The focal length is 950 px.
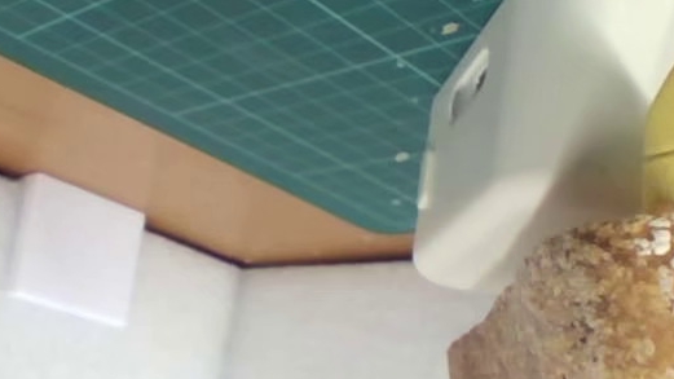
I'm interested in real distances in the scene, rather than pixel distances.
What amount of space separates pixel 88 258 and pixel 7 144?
90mm

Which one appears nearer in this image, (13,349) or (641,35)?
(641,35)

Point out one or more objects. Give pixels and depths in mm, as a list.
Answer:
- block (537, 137): 259 mm

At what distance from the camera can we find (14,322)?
0.48 meters

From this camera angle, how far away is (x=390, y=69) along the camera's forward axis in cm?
33.5

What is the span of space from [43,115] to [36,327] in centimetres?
13.9

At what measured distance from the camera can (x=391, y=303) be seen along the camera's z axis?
0.56 metres

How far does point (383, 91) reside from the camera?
0.35 m

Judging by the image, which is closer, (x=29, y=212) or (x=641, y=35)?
(x=641, y=35)

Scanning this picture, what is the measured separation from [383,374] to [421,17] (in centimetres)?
28.8

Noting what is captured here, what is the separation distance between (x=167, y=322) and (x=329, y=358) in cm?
9.8

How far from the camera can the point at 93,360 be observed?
0.52 m

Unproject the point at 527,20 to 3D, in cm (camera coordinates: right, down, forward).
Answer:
(4.7, -4.3, 27.2)

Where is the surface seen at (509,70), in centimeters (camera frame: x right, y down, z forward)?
(4.4, -3.0, 27.5)

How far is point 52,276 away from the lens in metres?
0.49

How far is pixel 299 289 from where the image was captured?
0.59 metres

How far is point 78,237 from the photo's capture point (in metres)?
0.51
